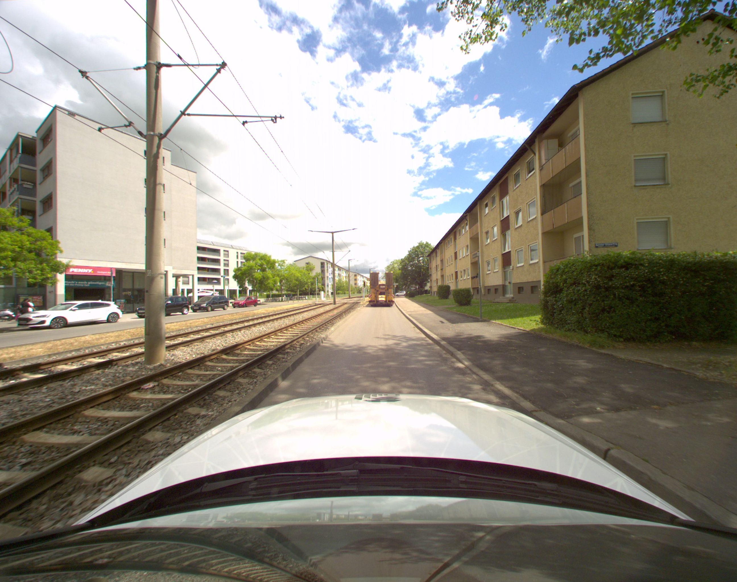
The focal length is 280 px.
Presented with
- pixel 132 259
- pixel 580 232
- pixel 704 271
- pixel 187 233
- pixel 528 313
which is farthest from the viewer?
pixel 187 233

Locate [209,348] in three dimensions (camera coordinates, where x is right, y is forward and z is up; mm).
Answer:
(-4758, 7984, -1695)

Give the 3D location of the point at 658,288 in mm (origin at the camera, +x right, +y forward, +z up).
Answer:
(6152, 5957, 31)

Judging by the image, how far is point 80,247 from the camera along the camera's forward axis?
22.7 metres

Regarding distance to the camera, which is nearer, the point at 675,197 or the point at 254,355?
the point at 254,355

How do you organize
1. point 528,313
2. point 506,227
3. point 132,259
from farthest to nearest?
point 132,259, point 506,227, point 528,313

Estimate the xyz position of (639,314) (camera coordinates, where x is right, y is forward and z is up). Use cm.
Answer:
(576, 597, -53)

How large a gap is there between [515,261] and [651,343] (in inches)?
603

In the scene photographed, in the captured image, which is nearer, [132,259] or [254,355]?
[254,355]

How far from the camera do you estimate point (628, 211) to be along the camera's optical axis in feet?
39.7

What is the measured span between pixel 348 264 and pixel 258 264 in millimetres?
28513

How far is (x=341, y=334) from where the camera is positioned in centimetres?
953

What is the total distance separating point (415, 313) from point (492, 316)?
17.4 ft

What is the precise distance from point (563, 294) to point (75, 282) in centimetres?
3575

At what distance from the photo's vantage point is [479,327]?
31.9 ft

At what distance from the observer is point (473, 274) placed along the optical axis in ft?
101

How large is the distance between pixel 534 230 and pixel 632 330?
1285 cm

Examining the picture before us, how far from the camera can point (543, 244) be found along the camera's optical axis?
16.0 meters

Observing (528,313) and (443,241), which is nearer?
(528,313)

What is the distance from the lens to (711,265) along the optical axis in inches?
224

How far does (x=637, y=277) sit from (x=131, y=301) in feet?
128

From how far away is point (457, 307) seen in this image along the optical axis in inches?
757

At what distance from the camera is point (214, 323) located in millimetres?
14395
